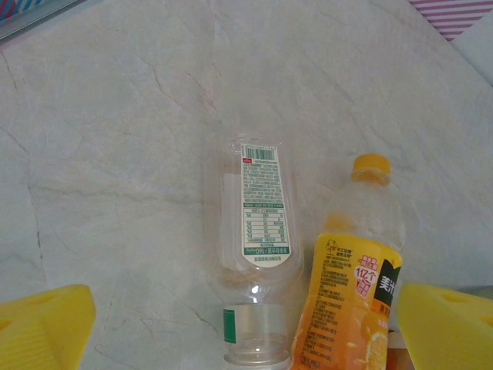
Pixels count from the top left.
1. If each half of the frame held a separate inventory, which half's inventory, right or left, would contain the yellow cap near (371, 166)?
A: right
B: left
A: right
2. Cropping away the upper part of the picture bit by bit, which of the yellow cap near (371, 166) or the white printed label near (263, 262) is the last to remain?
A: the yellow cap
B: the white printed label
B: the white printed label
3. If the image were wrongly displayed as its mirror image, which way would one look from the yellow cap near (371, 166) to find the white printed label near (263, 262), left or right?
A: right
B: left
A: right
